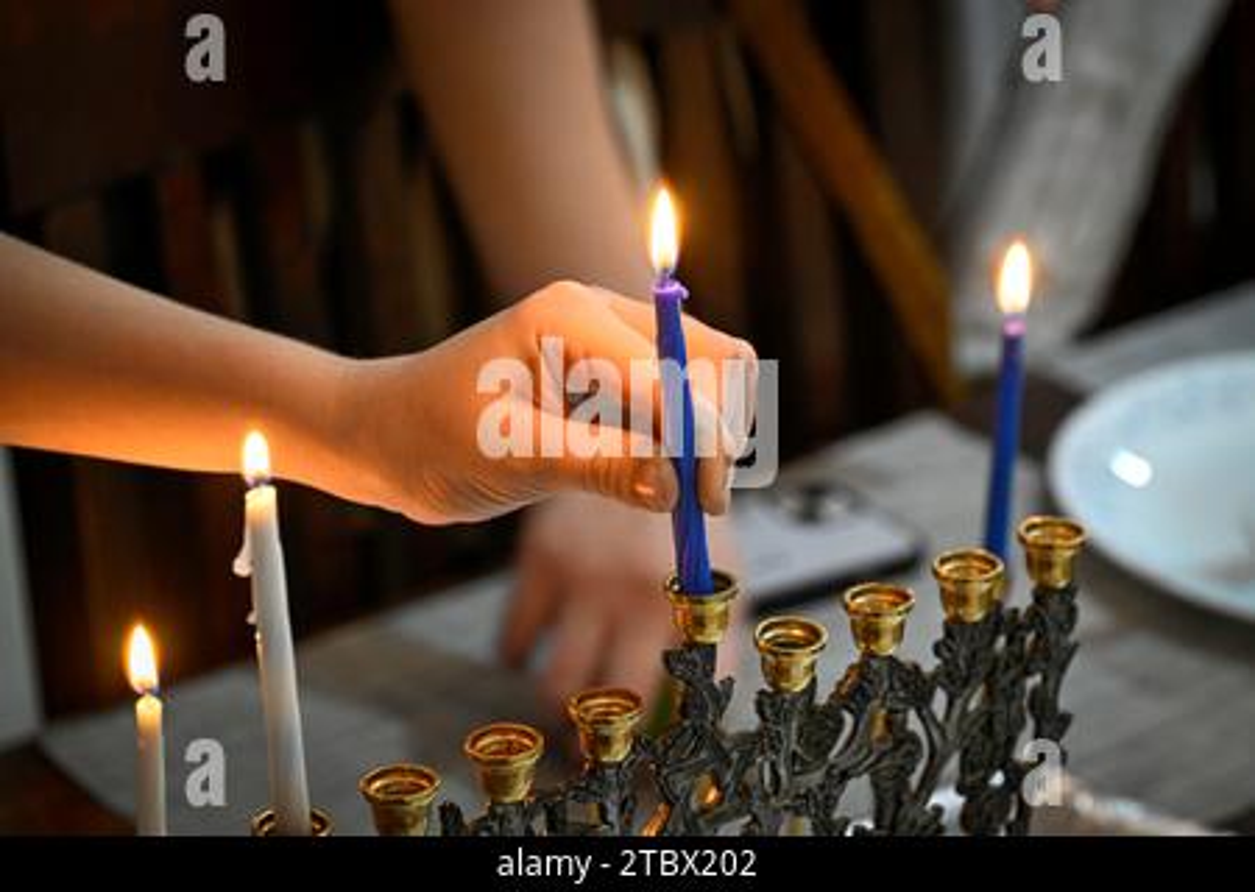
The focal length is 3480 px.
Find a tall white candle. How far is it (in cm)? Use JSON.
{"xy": [274, 642], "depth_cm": 88.7}
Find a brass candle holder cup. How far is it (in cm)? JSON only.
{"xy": [400, 798], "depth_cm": 91.5}
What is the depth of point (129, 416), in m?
0.947
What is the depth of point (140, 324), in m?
0.936
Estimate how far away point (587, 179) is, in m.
1.312
